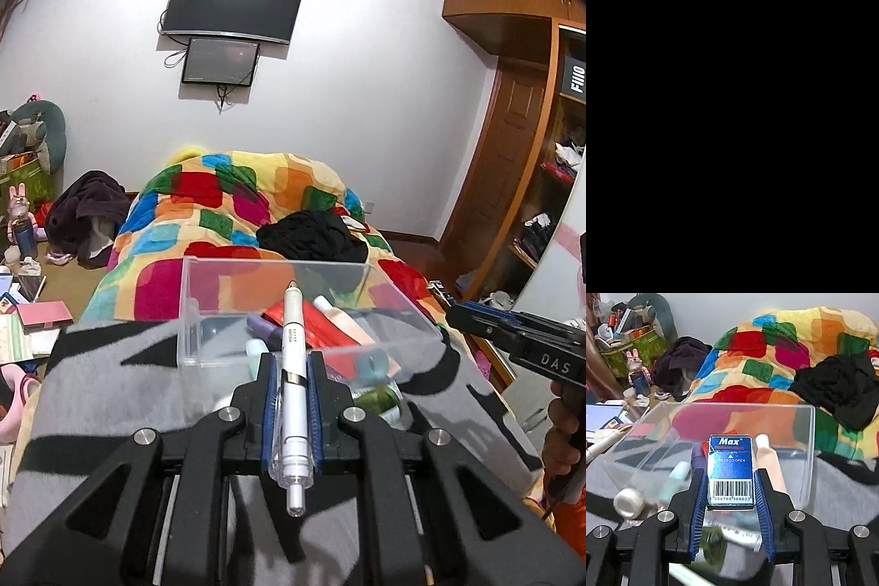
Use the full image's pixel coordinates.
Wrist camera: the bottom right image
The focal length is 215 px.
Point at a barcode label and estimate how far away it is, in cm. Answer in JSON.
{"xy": [731, 491], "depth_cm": 11.8}
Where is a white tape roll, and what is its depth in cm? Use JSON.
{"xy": [629, 502], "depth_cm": 23.9}
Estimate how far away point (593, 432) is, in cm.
80.5
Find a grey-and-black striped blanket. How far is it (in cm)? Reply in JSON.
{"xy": [853, 494], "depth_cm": 21.9}
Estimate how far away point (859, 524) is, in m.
0.190
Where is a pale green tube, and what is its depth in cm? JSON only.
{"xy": [697, 581], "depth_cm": 16.2}
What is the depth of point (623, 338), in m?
1.600
